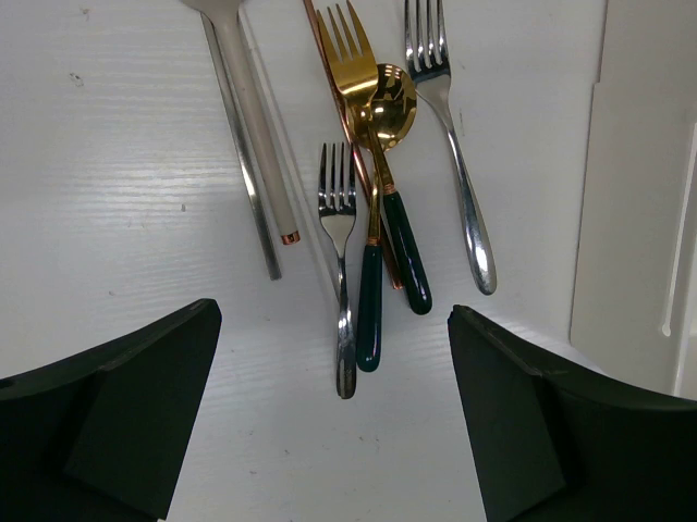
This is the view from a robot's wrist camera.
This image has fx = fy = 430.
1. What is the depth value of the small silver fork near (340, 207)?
Approximately 25.6 cm
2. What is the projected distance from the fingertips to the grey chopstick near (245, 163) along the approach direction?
Approximately 11.5 cm
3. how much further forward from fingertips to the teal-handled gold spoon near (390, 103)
Approximately 13.2 cm
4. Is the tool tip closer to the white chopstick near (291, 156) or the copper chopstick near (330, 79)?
The white chopstick
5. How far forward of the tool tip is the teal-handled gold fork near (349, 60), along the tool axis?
Approximately 14.8 cm
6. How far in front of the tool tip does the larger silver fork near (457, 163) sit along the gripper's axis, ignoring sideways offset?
Approximately 13.6 cm
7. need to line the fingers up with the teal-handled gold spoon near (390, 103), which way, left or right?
Right
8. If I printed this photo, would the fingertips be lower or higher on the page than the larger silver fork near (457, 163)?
Lower
